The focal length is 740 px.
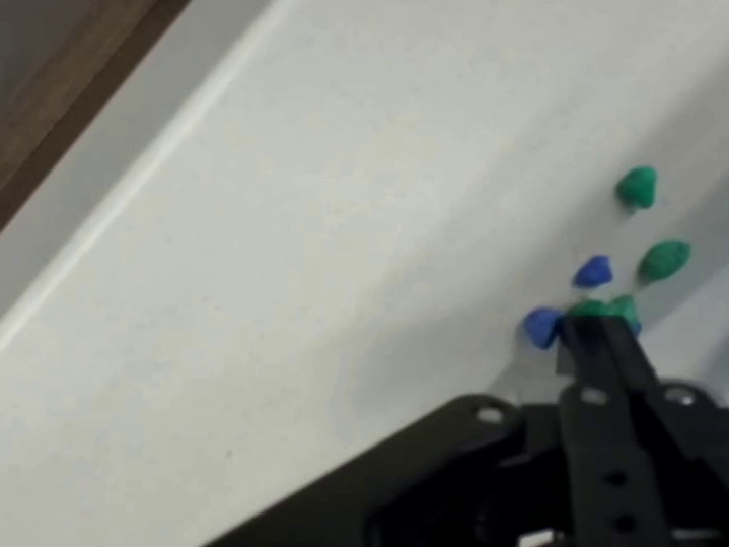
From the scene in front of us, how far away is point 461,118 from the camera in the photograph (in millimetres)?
133

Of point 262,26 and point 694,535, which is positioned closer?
point 694,535

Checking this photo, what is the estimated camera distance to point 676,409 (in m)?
0.118

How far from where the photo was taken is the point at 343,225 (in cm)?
13.9

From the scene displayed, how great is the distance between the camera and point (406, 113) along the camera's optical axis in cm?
13.0

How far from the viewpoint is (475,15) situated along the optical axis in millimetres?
124

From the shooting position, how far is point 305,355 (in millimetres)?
152

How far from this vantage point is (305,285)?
143mm

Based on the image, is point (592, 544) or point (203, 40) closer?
point (592, 544)

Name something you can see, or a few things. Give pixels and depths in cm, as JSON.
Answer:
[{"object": "blue sweet", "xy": [541, 326], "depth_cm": 16.3}, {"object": "counter", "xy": [289, 332], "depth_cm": 14.8}]

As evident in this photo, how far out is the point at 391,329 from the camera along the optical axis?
155 millimetres

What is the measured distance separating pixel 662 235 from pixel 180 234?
0.103m

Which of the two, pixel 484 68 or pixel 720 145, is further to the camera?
pixel 720 145

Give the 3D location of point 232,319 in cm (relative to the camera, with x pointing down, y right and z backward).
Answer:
(0.9, -2.4, -14.3)

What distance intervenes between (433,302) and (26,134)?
27.1cm

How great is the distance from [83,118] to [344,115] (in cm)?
26.4

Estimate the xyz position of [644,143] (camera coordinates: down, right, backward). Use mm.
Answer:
(-27, 57, -147)

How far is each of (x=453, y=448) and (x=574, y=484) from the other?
0.022 m
